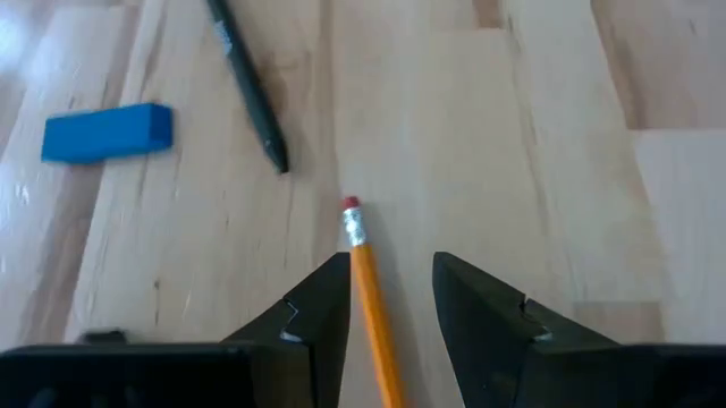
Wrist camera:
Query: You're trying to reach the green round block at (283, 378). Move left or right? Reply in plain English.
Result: There isn't a green round block in this view.
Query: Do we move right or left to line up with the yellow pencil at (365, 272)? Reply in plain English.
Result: The yellow pencil at (365, 272) is positioned to the gripper's left.
